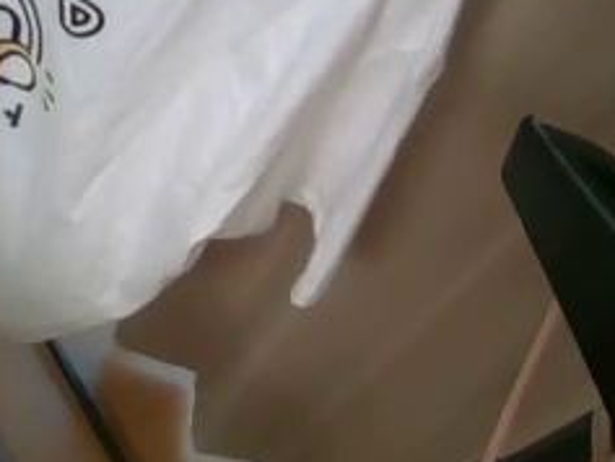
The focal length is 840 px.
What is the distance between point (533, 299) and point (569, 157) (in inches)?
22.22

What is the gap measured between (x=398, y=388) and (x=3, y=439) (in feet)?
1.920

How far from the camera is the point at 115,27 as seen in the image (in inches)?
20.78

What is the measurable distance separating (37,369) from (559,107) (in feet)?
2.872

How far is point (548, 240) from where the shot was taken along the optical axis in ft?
0.432

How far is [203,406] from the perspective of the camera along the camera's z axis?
1176 millimetres

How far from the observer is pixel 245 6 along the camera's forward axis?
0.534 m

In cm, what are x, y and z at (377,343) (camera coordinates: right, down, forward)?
(6.6, 11.3, 88.9)

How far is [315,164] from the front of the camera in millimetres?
605

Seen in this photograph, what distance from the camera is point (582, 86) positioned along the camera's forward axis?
1.875 feet

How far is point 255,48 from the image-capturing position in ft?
1.838

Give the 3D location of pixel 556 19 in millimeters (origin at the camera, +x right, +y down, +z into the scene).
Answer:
(151, -132, 553)

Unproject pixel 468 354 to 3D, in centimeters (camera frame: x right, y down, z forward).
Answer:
(13.1, 10.3, 75.6)

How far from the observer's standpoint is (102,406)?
1212 mm

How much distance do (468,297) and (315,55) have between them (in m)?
0.300

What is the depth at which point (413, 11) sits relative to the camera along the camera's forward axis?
0.499 meters

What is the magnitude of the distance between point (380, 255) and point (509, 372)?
0.486ft

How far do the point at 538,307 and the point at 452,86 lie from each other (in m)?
0.177
